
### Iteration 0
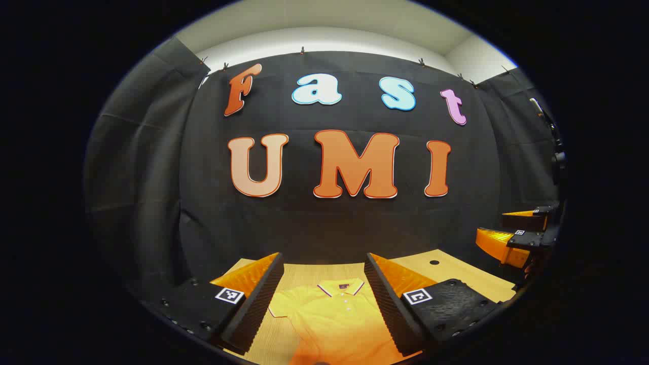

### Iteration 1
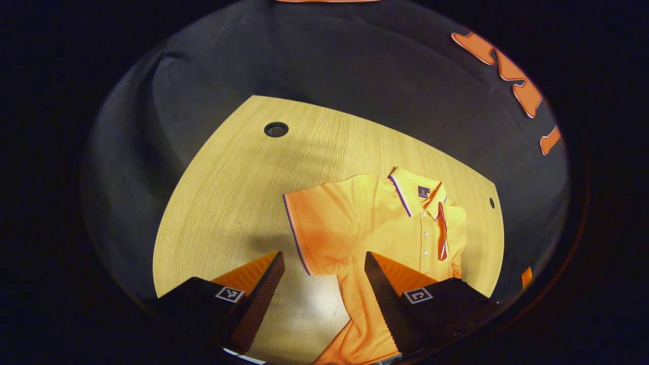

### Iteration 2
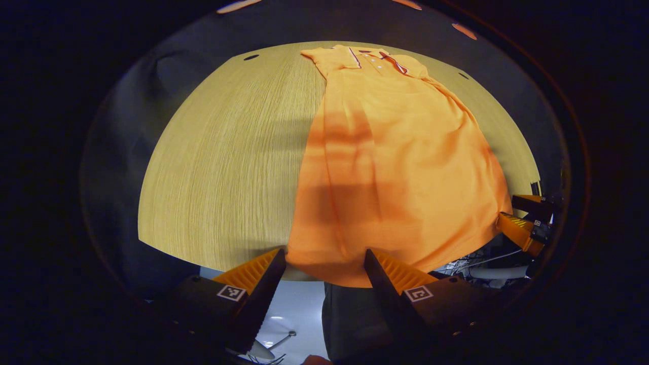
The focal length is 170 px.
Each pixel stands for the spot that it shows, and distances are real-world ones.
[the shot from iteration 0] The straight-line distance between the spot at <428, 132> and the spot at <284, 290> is 43 in.
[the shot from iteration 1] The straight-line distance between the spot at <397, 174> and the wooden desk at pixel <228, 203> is 14 in.
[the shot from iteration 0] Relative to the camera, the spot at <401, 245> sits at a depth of 28 in.
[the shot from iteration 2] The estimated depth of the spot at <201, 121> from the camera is 8 in.
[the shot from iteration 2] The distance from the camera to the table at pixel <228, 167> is 7 in.
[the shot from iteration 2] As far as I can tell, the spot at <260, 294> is 3 in from the camera.
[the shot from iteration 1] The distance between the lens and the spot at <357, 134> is 16 in.
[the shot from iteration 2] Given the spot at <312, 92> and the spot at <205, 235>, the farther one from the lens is the spot at <312, 92>.
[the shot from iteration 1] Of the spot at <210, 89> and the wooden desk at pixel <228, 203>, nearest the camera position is the wooden desk at pixel <228, 203>.
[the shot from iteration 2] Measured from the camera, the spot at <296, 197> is 6 in away.
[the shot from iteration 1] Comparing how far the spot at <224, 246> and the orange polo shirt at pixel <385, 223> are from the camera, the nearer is the spot at <224, 246>.
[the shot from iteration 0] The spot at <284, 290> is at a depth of 20 in.
